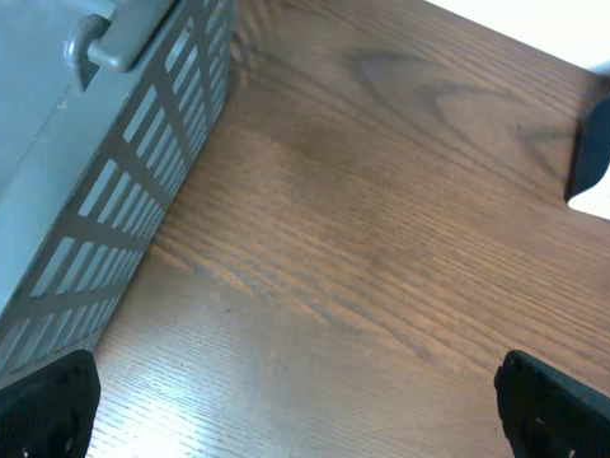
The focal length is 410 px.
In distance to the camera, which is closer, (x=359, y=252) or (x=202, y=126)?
(x=202, y=126)

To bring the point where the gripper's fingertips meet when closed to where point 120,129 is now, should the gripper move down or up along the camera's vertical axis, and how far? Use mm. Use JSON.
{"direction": "up", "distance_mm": 74}

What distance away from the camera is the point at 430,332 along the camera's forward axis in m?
0.39

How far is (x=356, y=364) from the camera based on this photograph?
380mm

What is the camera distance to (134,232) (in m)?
0.27

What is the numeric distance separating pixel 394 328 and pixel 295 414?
11.9cm

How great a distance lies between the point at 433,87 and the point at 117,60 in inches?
13.83

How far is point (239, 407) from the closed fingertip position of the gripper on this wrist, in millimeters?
300

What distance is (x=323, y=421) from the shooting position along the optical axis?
14.55 inches

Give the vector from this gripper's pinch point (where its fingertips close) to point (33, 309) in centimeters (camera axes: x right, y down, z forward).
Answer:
(-10.8, -0.1, 7.0)

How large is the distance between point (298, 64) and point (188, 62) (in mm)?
220

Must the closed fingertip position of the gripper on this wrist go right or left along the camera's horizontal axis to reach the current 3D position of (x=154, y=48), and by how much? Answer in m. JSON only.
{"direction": "left", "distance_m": 0.058}

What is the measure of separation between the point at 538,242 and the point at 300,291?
0.24 m

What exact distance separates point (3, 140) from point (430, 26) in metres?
0.43

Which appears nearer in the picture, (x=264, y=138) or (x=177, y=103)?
(x=177, y=103)

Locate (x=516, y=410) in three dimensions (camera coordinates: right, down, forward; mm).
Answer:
(44, 38, 86)

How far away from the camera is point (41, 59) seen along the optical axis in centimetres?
37.9

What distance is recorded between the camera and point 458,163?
0.42 meters

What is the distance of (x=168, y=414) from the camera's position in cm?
35.5

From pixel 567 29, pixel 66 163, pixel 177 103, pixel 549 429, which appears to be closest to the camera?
pixel 549 429

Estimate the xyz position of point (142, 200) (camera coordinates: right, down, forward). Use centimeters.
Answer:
(-10.1, -1.8, 25.5)

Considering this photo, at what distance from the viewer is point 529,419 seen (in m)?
0.08

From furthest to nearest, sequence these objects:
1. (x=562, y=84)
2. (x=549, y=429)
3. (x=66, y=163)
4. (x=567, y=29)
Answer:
(x=562, y=84), (x=567, y=29), (x=66, y=163), (x=549, y=429)

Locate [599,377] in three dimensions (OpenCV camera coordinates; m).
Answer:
(0.286, 0.144, 0.405)

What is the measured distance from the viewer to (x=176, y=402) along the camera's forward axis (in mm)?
357

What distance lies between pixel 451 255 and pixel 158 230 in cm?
28.0

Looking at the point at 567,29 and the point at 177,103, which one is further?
the point at 567,29
